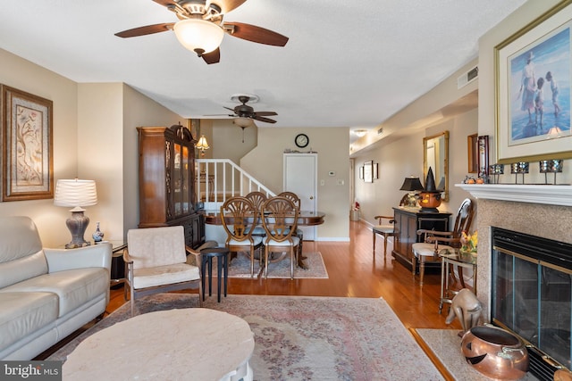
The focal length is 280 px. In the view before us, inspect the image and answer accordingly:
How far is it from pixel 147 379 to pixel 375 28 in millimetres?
2748

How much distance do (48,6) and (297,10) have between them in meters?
1.80

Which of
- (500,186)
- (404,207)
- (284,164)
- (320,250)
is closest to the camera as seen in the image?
(500,186)

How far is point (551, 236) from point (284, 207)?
9.15 feet

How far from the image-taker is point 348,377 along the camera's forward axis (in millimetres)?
1853

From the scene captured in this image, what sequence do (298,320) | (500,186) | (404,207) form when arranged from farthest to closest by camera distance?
1. (404,207)
2. (298,320)
3. (500,186)

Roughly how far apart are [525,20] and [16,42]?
13.7 ft

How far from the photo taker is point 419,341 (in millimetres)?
2299

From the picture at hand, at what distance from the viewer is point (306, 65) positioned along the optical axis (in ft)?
10.1

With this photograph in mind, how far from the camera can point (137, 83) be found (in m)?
3.69

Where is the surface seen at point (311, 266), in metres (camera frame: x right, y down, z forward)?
(0.39, 1.17, 4.38)

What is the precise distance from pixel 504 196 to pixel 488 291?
32.5 inches

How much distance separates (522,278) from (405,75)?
2.36 m

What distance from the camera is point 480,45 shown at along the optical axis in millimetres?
2484

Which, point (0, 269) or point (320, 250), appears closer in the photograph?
point (0, 269)

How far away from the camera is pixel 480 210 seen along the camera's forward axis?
8.00 ft

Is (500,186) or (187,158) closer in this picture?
(500,186)

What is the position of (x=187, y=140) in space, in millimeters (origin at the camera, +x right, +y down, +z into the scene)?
(-1668, -846, 4809)

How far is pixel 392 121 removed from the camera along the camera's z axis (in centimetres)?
528

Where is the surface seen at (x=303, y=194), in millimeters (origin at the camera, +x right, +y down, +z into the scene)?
(400, 82, 6539)

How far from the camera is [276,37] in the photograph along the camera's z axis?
1946 millimetres

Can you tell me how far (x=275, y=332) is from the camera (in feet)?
7.88

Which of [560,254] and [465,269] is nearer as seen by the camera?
[560,254]
